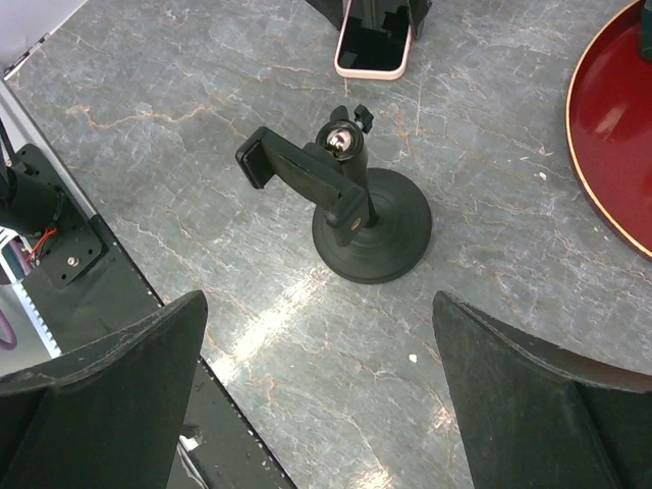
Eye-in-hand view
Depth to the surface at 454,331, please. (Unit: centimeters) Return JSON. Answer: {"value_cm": 12.4}
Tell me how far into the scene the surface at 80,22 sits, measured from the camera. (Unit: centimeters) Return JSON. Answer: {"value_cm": 54.4}
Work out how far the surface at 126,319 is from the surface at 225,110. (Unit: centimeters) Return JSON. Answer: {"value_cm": 25.3}
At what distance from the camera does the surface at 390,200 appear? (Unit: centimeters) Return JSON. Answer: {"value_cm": 36.8}
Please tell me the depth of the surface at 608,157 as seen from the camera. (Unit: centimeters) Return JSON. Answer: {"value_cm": 34.9}
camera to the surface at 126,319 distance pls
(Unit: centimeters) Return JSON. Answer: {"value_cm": 41.2}
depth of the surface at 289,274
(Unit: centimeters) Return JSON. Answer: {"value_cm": 39.0}
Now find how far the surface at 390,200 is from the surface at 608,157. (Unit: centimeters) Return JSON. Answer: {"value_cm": 19.5}
